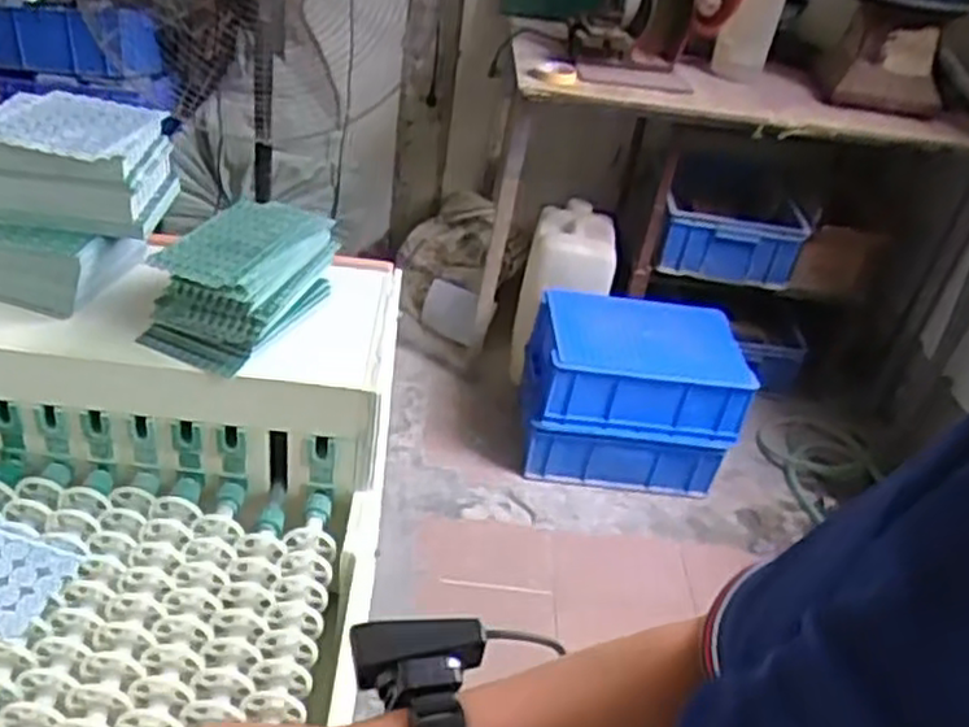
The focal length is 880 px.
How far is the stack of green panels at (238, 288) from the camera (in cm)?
69.9
